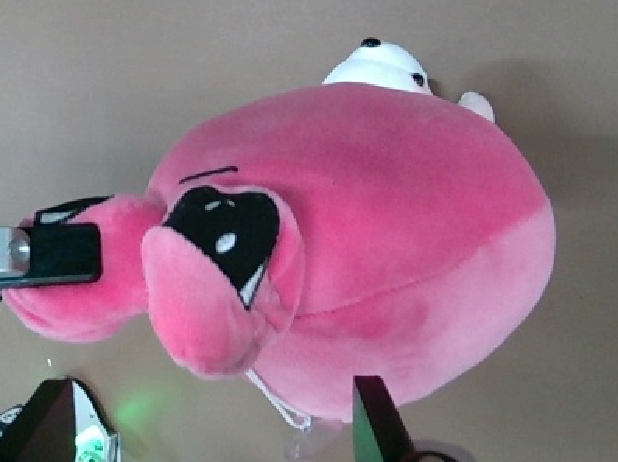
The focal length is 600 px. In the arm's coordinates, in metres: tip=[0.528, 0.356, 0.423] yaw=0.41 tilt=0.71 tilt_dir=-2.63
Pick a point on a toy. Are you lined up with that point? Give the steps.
Toy: pixel (374, 254)
Where the gripper would land if it went straight down: (323, 330)
Error right in the image ~ 0.010 m
Error up in the image ~ 0.025 m
Image right, in the arm's axes = (cos(yaw), sin(yaw)) = (cos(0.41), sin(0.41)) = (0.917, 0.399)
Image up, in the arm's axes = (-sin(yaw), cos(yaw)) = (-0.399, 0.917)
Move = error right * image right + error up * image up = 0.010 * (0.917, 0.399) + 0.025 * (-0.399, 0.917) = (-0.001, 0.027) m
Target = tip + move = (0.528, 0.356) + (-0.001, 0.027) = (0.527, 0.383) m
Length of the move = sqrt((-0.001)**2 + 0.027**2) = 0.027 m
Lined up (within 0.02 m)? 0.027 >= 0.02, so no
